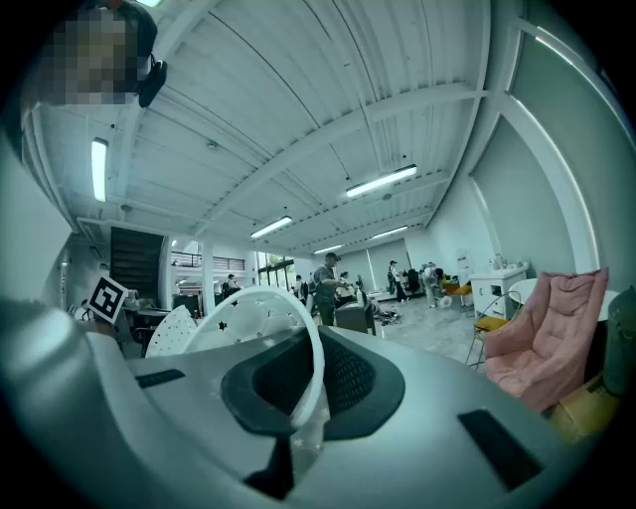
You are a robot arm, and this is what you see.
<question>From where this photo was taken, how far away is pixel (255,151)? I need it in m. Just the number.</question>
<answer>1.76</answer>
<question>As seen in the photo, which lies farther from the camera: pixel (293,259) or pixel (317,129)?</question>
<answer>pixel (293,259)</answer>
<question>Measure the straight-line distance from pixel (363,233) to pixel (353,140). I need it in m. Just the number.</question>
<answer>3.63</answer>
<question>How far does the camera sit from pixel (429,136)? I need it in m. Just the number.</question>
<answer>1.64</answer>
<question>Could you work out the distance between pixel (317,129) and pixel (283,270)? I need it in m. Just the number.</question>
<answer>4.39</answer>
